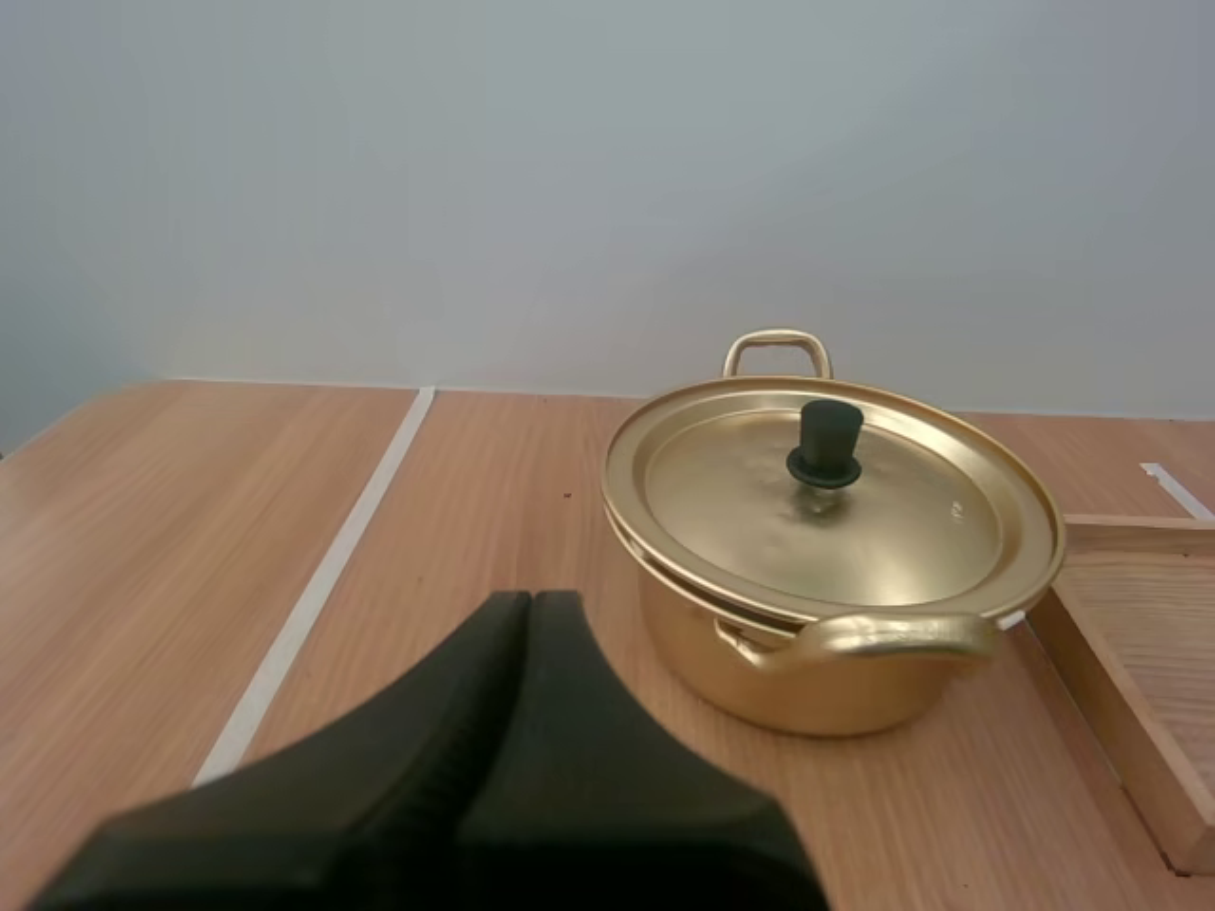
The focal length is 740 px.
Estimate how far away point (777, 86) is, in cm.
39.5
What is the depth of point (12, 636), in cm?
30.3
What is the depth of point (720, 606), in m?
0.237
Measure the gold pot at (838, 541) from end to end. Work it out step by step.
Physical size ≈ 16.4 cm
Opposite edges: (675, 394), (955, 674)
Apparent size = √((955 - 675)² + (674 - 394)²) = 396 px
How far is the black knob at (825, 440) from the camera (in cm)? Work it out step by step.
Physical size ≈ 3.4 cm
Opposite edges: (823, 488), (827, 399)
Apparent size = √((827 - 823)² + (488 - 399)²) = 89 px
Depth = focal length · physical size / apparent size = 740 · 3.4 / 89 = 28.3 cm
